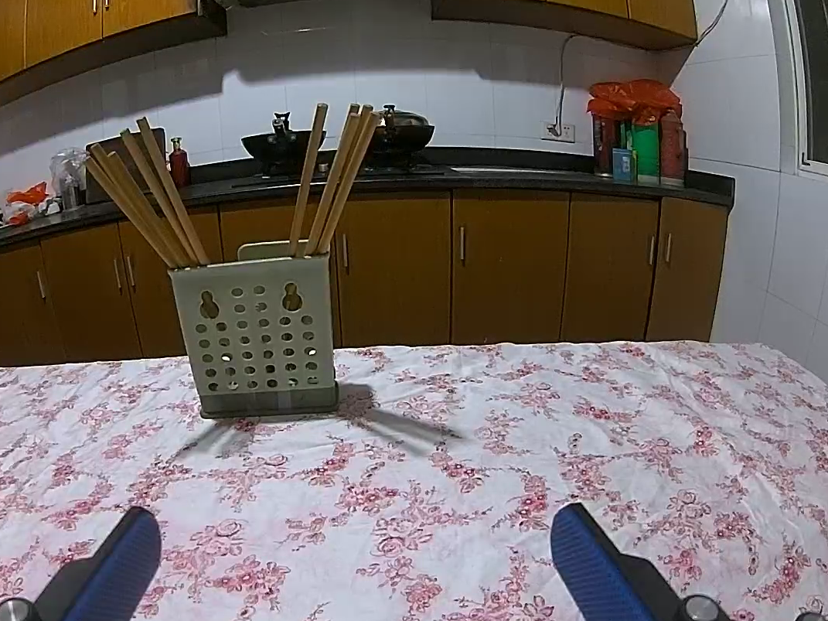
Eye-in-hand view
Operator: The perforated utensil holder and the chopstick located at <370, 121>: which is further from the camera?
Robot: the perforated utensil holder
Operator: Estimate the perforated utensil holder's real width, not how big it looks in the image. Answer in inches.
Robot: about 5.0in
